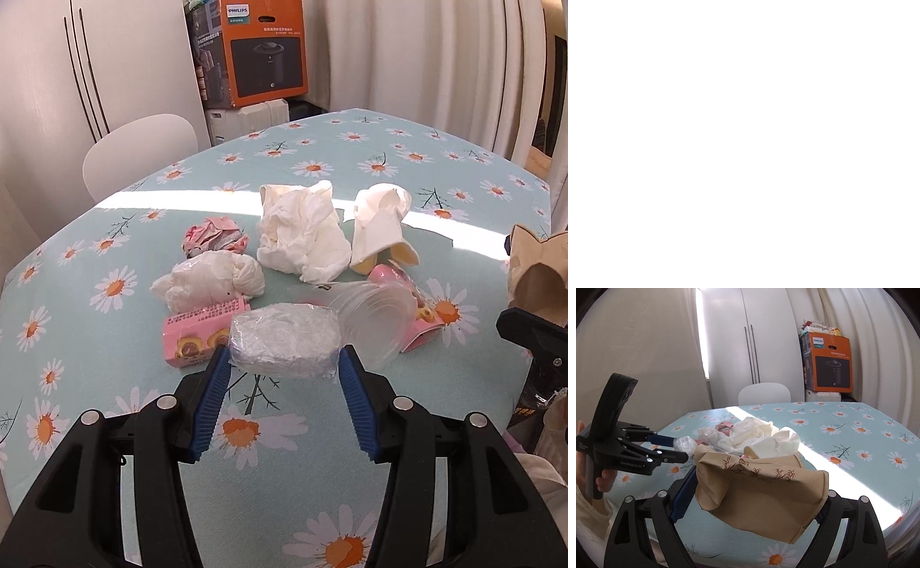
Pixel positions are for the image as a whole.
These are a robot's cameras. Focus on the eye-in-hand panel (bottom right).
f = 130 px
Which object, pixel (819, 429) or the tall white cupboard @ (748, 341), has more distance to the camera? Reply in plain English.
Between pixel (819, 429) and the tall white cupboard @ (748, 341), the greater distance from the camera belongs to the tall white cupboard @ (748, 341).
Which one's further back, pixel (721, 533) or pixel (842, 457)? Reply in plain English.
When pixel (721, 533) and pixel (842, 457) are compared by camera distance, the farther is pixel (842, 457).
Which is the more faraway one, pixel (717, 442) or pixel (770, 363)? Reply in plain English.
Of pixel (717, 442) and pixel (770, 363), the more remote from the camera is pixel (770, 363).
